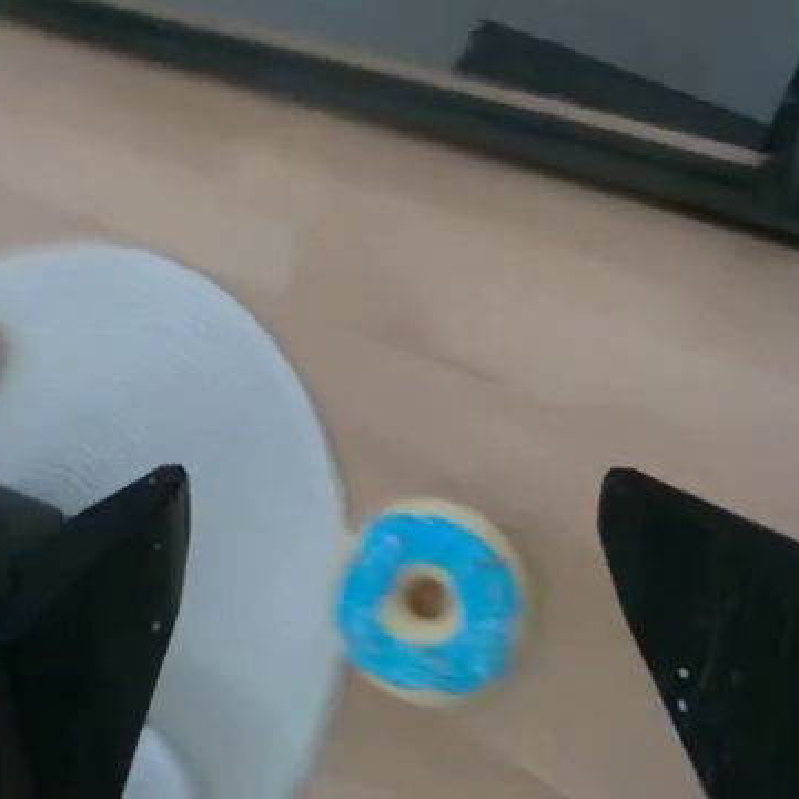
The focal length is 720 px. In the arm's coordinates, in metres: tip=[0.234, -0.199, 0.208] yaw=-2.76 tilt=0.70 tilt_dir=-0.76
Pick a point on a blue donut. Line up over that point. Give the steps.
Blue donut: pixel (451, 666)
Spot straight below the gripper: (511, 565)
Error right in the image ≈ -0.025 m
Error up in the image ≈ -0.038 m
Image right, in the arm's axes = (cos(yaw), sin(yaw)) = (cos(-2.76), sin(-2.76)) = (-0.928, -0.372)
Image up, in the arm's axes = (-sin(yaw), cos(yaw)) = (0.372, -0.928)
Move = error right × image right + error up × image up = -0.025 × (-0.928, -0.372) + (-0.038) × (0.372, -0.928) = (0.009, 0.045) m
Target = tip + move = (0.234, -0.199) + (0.009, 0.045) = (0.243, -0.154) m
Distance to move = √(0.009² + 0.045²) = 0.046 m
Lined up already (within 0.02 m)? 0.046 ≥ 0.02, so no
